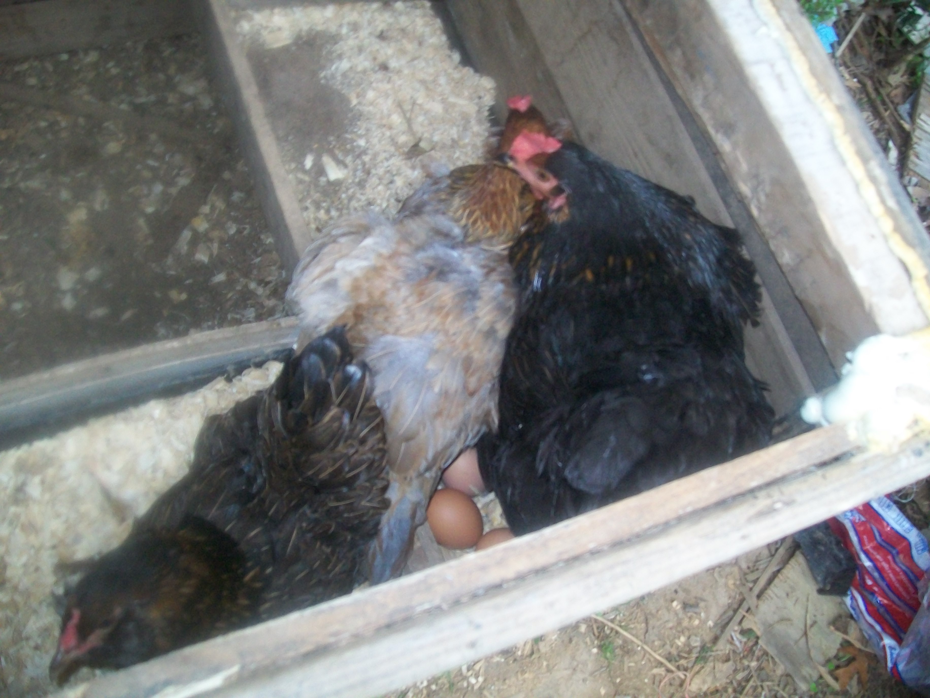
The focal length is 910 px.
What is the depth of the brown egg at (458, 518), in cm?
77.8
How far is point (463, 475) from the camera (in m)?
0.776
